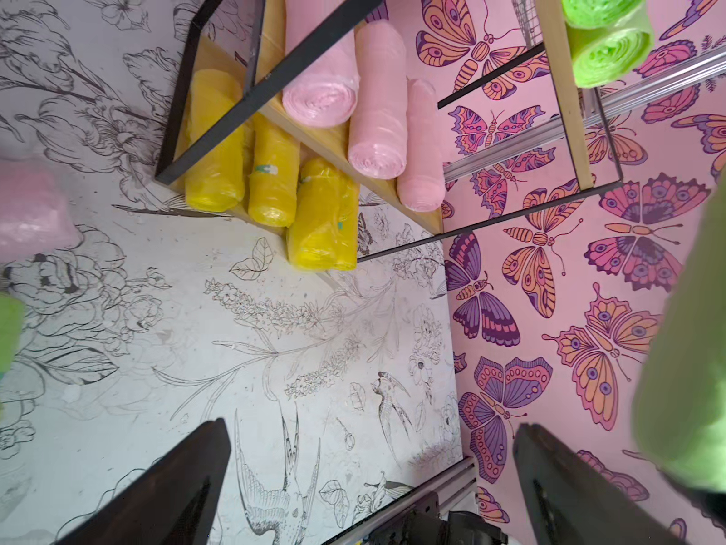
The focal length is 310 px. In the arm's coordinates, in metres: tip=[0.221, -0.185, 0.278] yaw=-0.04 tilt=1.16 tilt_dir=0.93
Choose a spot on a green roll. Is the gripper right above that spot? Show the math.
Green roll: at (610, 50)
Where the gripper would land: (107, 416)
Error right in the image ≈ 0.138 m
Error up in the image ≈ 0.230 m
Image right, in the arm's axes = (cos(yaw), sin(yaw)) = (cos(-0.04), sin(-0.04)) = (0.999, -0.040)
Image up, in the arm's axes = (-sin(yaw), cos(yaw)) = (0.040, 0.999)
Move = error right * image right + error up * image up = 0.138 * (0.999, -0.040) + 0.230 * (0.040, 0.999) = (0.147, 0.224) m
New position = tip + move = (0.221, -0.185) + (0.147, 0.224) = (0.368, 0.039) m
Distance to move = sqrt(0.147^2 + 0.224^2) = 0.268 m
Lined up (within 0.02 m)? 0.268 >= 0.02, so no
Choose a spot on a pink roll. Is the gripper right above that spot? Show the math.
Pink roll: at (377, 131)
Where the gripper would land: (107, 416)
Error right in the image ≈ 0.073 m
Error up in the image ≈ 0.205 m
Image right, in the arm's axes = (cos(yaw), sin(yaw)) = (cos(-0.04), sin(-0.04)) = (0.999, -0.040)
Image up, in the arm's axes = (-sin(yaw), cos(yaw)) = (0.040, 0.999)
Move = error right * image right + error up * image up = 0.073 * (0.999, -0.040) + 0.205 * (0.040, 0.999) = (0.081, 0.202) m
New position = tip + move = (0.221, -0.185) + (0.081, 0.202) = (0.302, 0.017) m
Distance to move = sqrt(0.081^2 + 0.202^2) = 0.218 m
Lined up (within 0.02 m)? 0.218 >= 0.02, so no
